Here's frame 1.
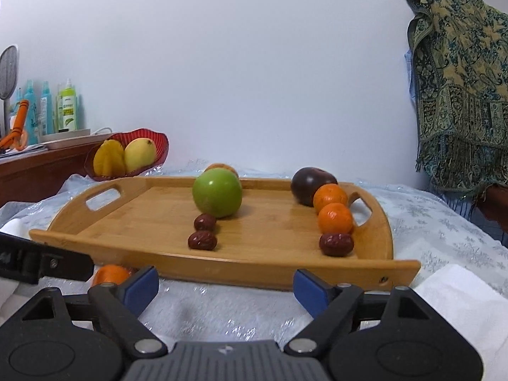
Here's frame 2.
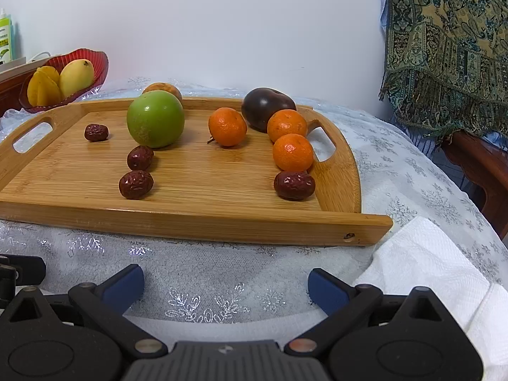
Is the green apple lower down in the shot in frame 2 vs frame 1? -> No.
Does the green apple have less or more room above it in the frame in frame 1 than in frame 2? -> More.
